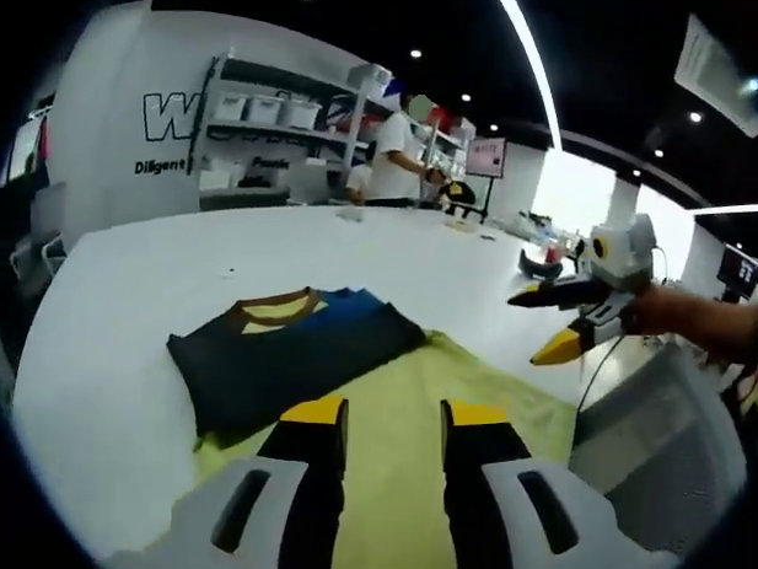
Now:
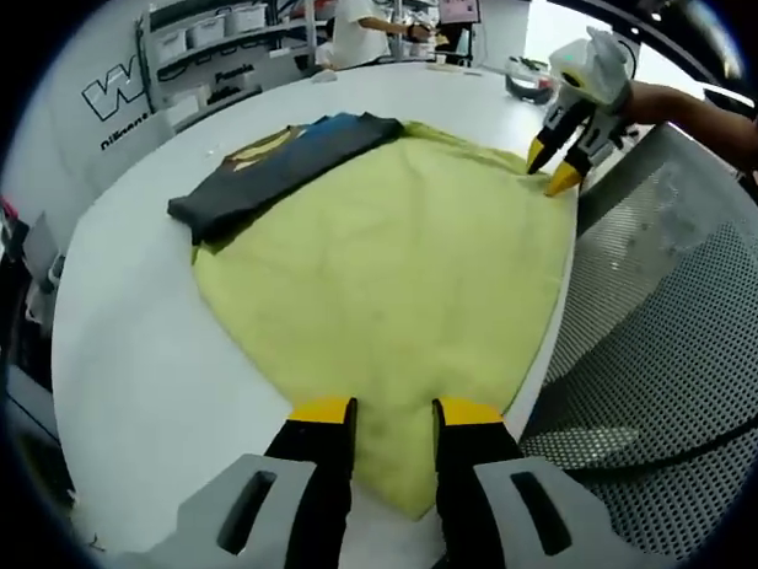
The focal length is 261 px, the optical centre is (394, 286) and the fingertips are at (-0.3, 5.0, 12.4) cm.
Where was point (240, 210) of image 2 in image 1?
[246, 410]
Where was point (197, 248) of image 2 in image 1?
[201, 440]
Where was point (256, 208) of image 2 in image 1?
[263, 415]
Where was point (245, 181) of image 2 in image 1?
[251, 359]
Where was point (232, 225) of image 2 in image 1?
[239, 424]
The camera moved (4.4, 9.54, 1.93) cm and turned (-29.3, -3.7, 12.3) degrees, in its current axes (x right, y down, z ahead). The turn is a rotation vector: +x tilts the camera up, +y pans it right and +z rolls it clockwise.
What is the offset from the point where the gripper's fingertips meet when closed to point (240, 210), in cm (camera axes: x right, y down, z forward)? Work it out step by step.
In image 1: (246, 410)
Lens distortion: too large to triangulate
Depth ≈ 19.2 cm
Right of the camera ≈ -13.4 cm
Down from the camera ≈ -6.6 cm
From the fingertips = (right, down, depth) - fingertips = (-13.4, -6.6, 19.2) - (-0.3, 5.0, 12.4) = (-13.1, -11.6, 6.8) cm
Is that point where the fingertips would close? no
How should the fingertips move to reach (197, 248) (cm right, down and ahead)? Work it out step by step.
In image 1: (201, 440)
Lens distortion: too large to triangulate
Depth ≈ 17.4 cm
Right of the camera ≈ -16.8 cm
Down from the camera ≈ -3.2 cm
From the fingertips = (right, down, depth) - fingertips = (-16.8, -3.2, 17.4) - (-0.3, 5.0, 12.4) = (-16.5, -8.2, 5.0) cm
Is that point where the fingertips would close? no
